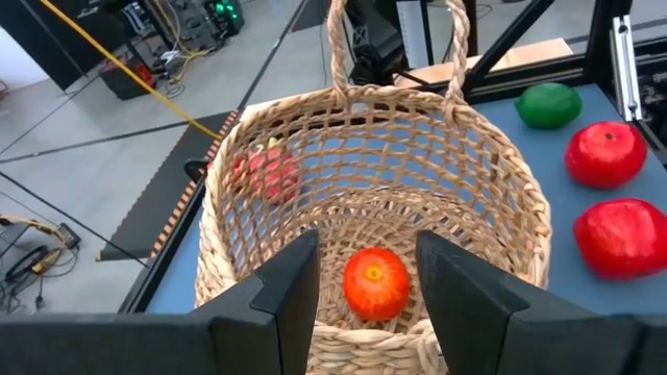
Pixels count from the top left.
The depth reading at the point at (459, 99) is 29.5 centimeters.
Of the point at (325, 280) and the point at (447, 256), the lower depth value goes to the point at (447, 256).
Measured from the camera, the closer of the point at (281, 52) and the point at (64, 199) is the point at (64, 199).
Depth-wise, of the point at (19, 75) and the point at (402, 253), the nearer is the point at (402, 253).
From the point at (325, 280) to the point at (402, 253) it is 10.6 centimeters.
